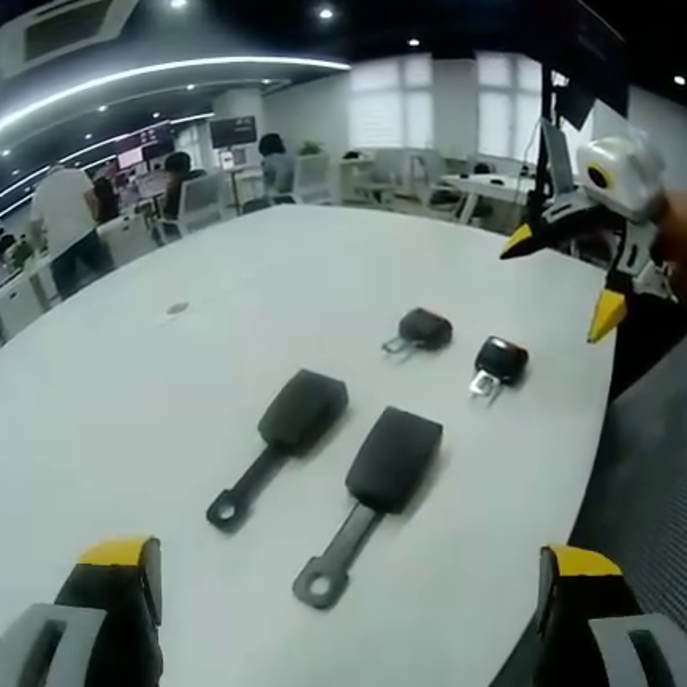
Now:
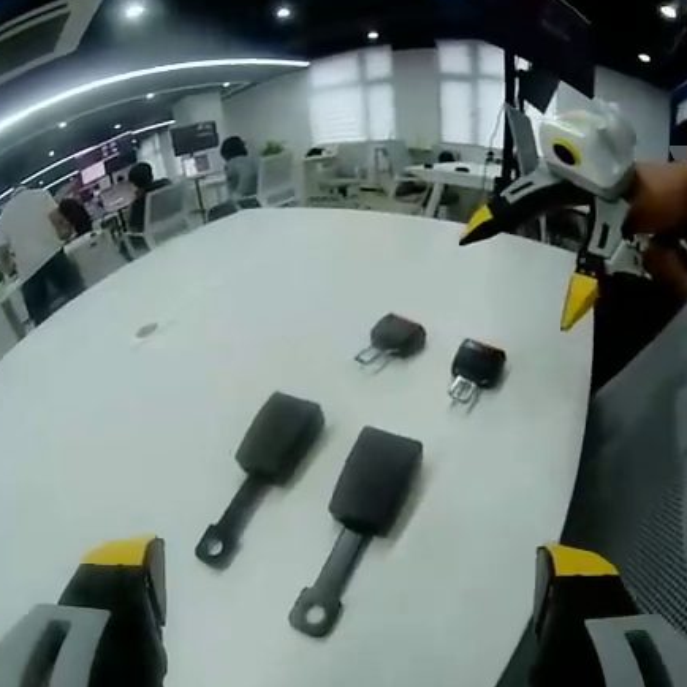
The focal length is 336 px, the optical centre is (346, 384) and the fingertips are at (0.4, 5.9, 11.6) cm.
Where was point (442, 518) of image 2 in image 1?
[456, 505]
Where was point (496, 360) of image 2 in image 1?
[519, 358]
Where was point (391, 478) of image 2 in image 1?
[410, 458]
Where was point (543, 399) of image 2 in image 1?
[563, 400]
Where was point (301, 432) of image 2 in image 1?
[324, 408]
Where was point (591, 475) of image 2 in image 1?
[603, 485]
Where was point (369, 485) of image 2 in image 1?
[387, 463]
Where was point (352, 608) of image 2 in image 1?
[358, 582]
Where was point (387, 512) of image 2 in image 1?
[402, 490]
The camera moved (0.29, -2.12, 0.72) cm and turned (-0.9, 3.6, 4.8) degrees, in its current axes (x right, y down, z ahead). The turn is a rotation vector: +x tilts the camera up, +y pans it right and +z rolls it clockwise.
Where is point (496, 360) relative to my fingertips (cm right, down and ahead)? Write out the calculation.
Match in image 1: (519, 358)
Lens distortion: too large to triangulate
Estimated depth: about 31.2 cm
Right of the camera: about 14.9 cm
Down from the camera: about -2.5 cm
From the fingertips = (right, down, depth) - fingertips = (14.9, -2.5, 31.2) - (0.4, 5.9, 11.6) = (14.5, -8.4, 19.6) cm
Between the fingers? no
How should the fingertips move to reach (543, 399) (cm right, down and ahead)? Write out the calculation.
Match in image 1: (563, 400)
Lens distortion: too large to triangulate
Estimated depth: about 29.6 cm
Right of the camera: about 19.7 cm
Down from the camera: about 1.5 cm
From the fingertips = (right, down, depth) - fingertips = (19.7, 1.5, 29.6) - (0.4, 5.9, 11.6) = (19.3, -4.4, 18.0) cm
Between the fingers? no
